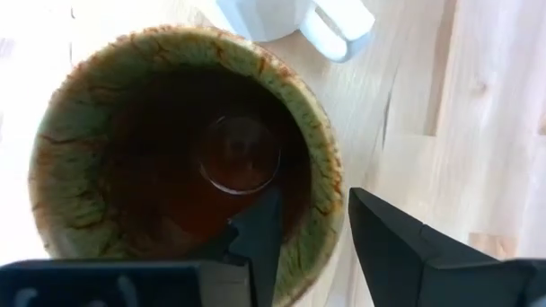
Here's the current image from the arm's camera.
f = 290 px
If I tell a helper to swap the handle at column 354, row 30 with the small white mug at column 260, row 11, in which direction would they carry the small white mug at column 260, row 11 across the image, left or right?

right

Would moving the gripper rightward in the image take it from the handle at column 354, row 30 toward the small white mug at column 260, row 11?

no

